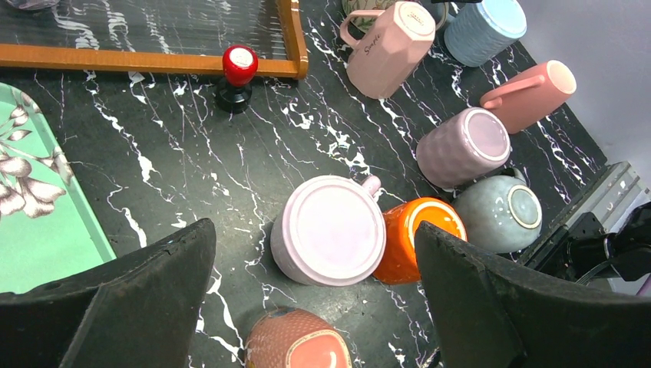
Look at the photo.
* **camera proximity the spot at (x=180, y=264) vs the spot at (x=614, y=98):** The spot at (x=180, y=264)
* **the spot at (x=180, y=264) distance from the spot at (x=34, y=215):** 270 millimetres
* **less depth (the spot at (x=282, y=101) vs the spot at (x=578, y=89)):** The spot at (x=282, y=101)
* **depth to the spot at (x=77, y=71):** 345 millimetres
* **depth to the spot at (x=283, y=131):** 408 millimetres
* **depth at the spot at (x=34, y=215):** 289 millimetres
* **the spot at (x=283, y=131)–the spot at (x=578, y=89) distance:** 609 millimetres
